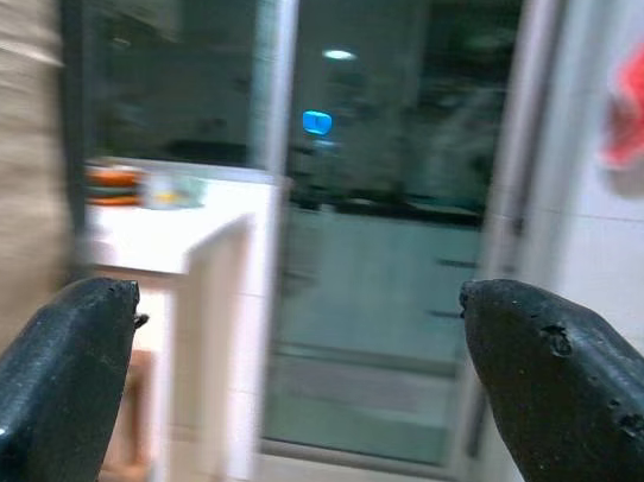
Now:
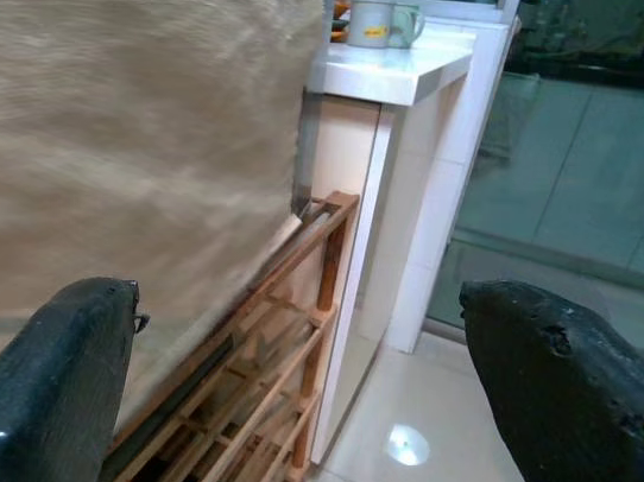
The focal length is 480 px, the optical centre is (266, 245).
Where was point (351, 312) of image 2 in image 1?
[167, 460]
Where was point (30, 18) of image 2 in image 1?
out of view
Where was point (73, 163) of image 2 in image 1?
out of view
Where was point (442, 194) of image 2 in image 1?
[256, 320]
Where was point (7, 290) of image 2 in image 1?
out of view
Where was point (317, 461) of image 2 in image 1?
out of view
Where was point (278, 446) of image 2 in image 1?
out of view
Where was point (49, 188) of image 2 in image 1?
out of view
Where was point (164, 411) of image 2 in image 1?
out of view
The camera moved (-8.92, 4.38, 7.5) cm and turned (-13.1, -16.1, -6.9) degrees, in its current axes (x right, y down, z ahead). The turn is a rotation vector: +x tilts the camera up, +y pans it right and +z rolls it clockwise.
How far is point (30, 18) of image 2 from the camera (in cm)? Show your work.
In image 1: out of view, so can't triangulate
Depth: about 18.0 cm
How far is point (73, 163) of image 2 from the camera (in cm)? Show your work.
In image 1: out of view, so can't triangulate
Depth: about 21.6 cm
